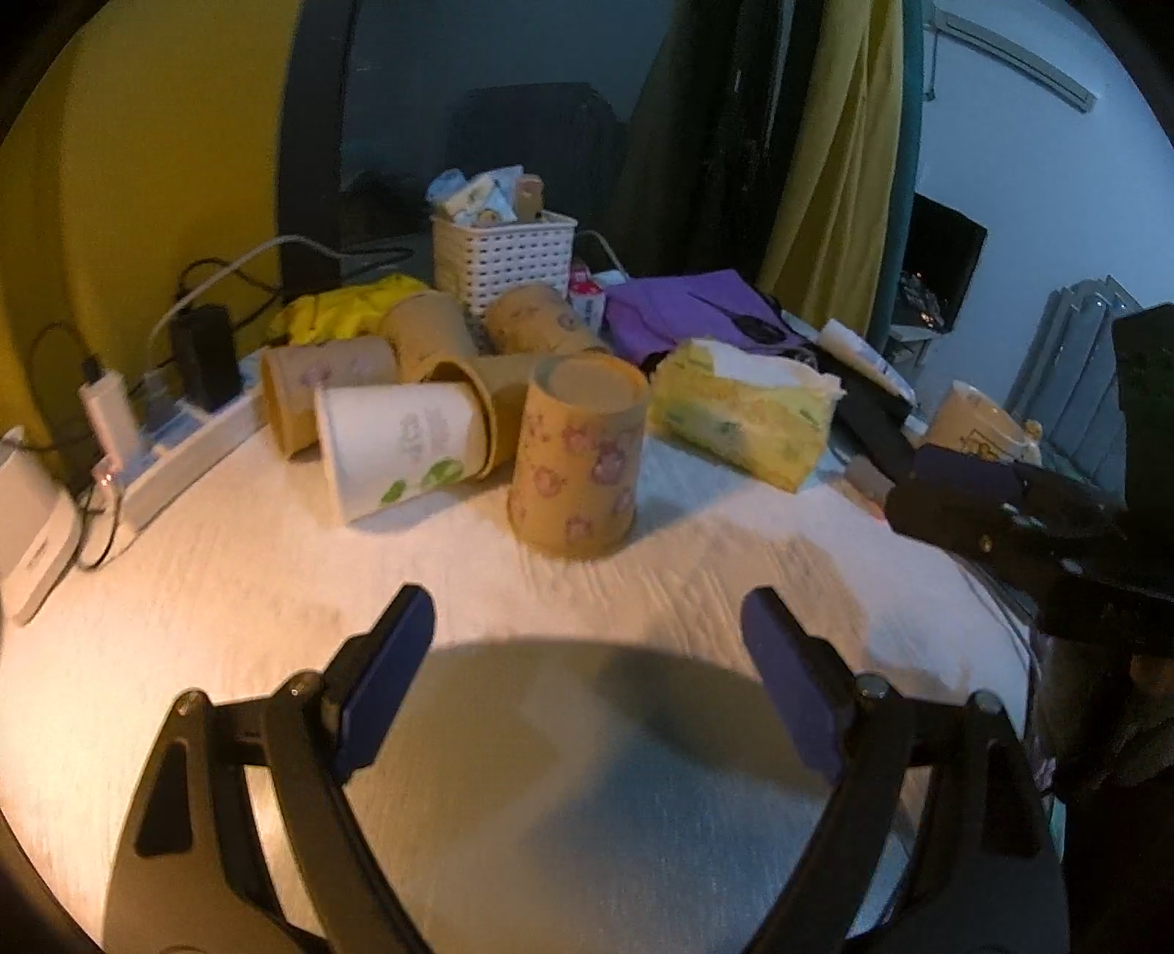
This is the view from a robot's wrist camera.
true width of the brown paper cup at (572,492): 5 cm
